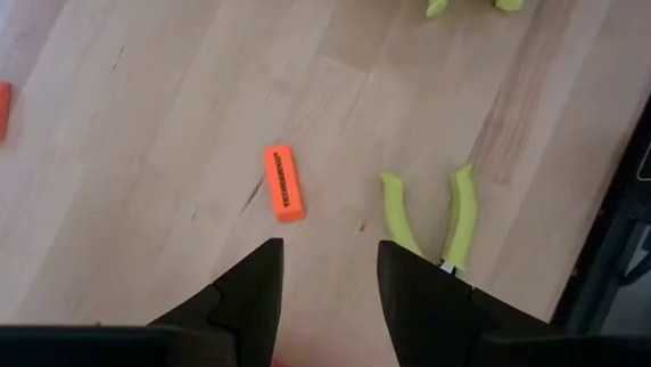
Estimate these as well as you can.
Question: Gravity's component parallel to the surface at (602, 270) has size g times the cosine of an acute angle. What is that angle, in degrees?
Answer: 87

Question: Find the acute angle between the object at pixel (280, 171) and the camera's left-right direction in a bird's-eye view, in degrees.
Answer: 77

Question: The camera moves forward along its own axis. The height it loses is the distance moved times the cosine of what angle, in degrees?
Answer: 7

